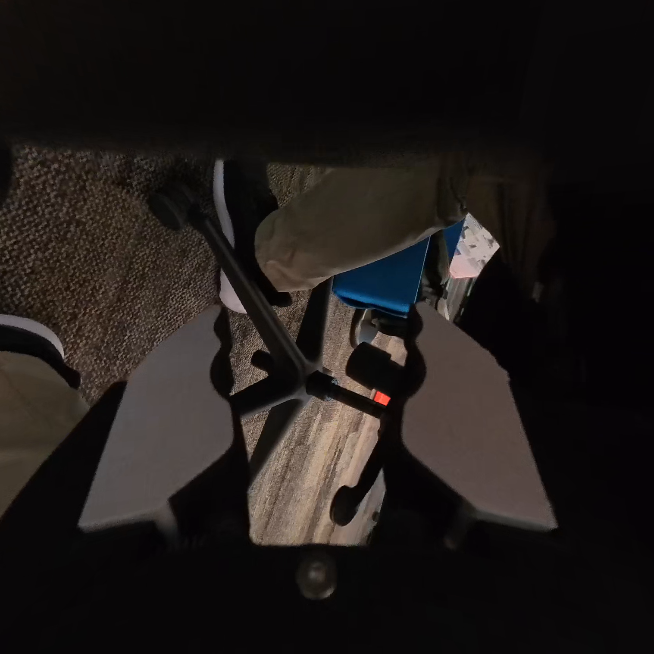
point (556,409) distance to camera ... 26 centimeters
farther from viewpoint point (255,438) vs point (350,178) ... Point (255,438)
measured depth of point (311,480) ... 138 centimeters
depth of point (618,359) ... 24 centimeters
